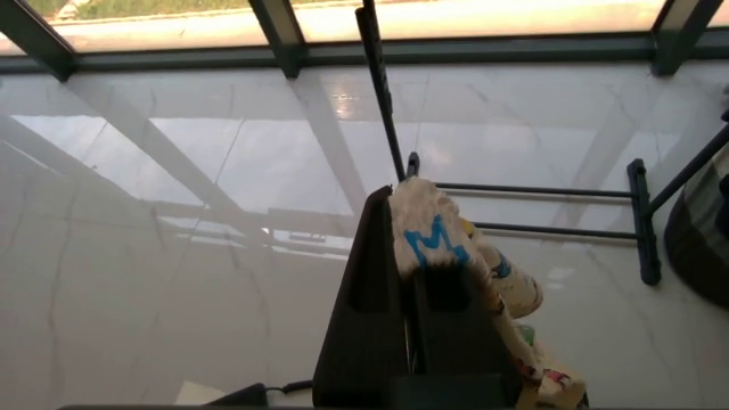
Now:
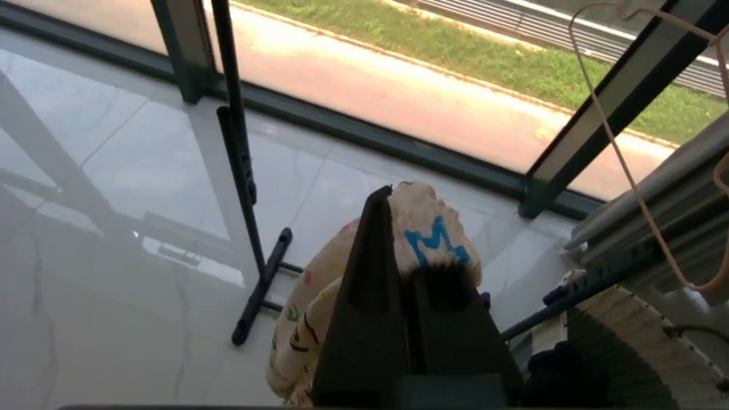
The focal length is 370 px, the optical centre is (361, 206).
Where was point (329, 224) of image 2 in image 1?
[451, 139]
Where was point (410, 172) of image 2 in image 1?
[517, 72]
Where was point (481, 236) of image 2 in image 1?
[614, 111]
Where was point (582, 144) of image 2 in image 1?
out of view
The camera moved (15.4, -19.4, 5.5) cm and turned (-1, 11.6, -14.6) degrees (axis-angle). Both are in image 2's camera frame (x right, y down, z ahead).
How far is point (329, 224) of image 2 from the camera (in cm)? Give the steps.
In image 1: (451, 139)
Lens distortion: small
Corrected for the turn = (451, 139) rotated by (1, -11.6, 14.6) degrees = (390, 149)
Parallax in y = 149 - 224 = -75 px
Pixels from centre = 149 - 206 = -57 px
Depth = (focal length * move down - pixels from centre * move ahead) / parallax = (370 * (-19.4) - (-57) * 5.5) / (-75) = (-7178 - (-313.5)) / (-75) = -6864.5 / (-75) = 91.5 cm
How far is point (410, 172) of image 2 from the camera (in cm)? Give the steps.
In image 1: (517, 72)
Lens distortion: small
Corrected for the turn = (517, 72) rotated by (1, -11.6, 14.6) degrees = (463, 106)
Parallax in y = 106 - 172 = -66 px
Pixels from centre = 106 - 206 = -100 px
Depth = (focal length * move down - pixels from centre * move ahead) / parallax = (370 * (-19.4) - (-100) * 5.5) / (-66) = (-7178 - (-550)) / (-66) = -6628 / (-66) = 100.4 cm
